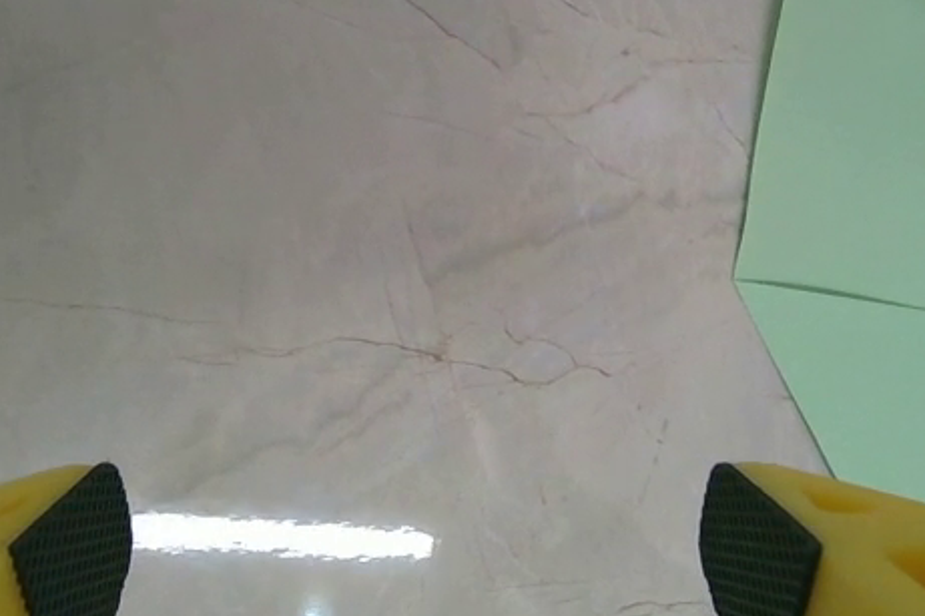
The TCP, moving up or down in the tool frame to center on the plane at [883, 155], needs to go 2.2cm down.
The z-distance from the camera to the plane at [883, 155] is 25.0cm.
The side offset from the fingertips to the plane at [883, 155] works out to 15.3cm right.
